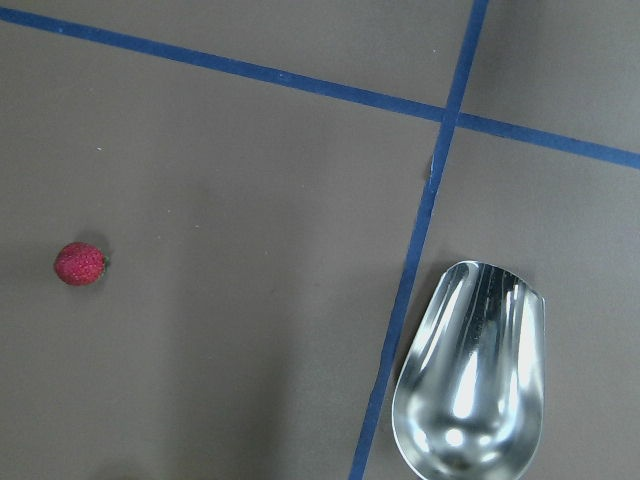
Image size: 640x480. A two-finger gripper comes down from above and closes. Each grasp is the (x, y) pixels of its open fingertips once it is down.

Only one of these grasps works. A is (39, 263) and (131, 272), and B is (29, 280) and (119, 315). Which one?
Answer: A

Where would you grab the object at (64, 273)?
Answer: [[77, 227], [93, 297]]

